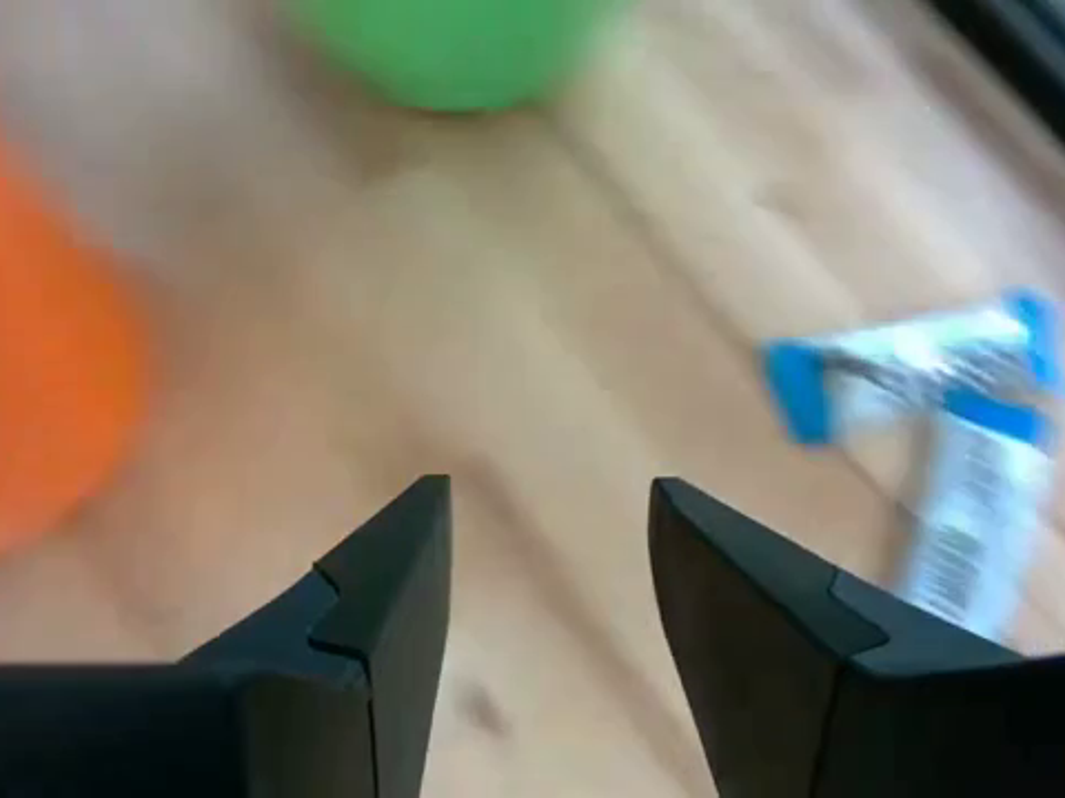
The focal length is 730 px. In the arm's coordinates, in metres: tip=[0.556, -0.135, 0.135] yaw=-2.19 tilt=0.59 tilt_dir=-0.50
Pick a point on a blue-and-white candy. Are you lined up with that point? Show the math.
Blue-and-white candy: at (948, 422)
Spot straight below the gripper: (565, 540)
Error right in the picture ≈ 0.126 m
Error up in the picture ≈ 0.037 m
Picture right, in the arm's axes = (cos(yaw), sin(yaw)) = (cos(-2.19), sin(-2.19)) = (-0.580, -0.814)
Picture up, in the arm's axes = (-sin(yaw), cos(yaw)) = (0.814, -0.580)
Move = error right × picture right + error up × picture up = 0.126 × (-0.580, -0.814) + 0.037 × (0.814, -0.580) = (-0.043, -0.124) m
Goal = tip + move = (0.556, -0.135) + (-0.043, -0.124) = (0.513, -0.259) m
Distance to move = √((-0.043)² + (-0.124)²) = 0.131 m
Lined up (within 0.02 m)? 0.131 ≥ 0.02, so no
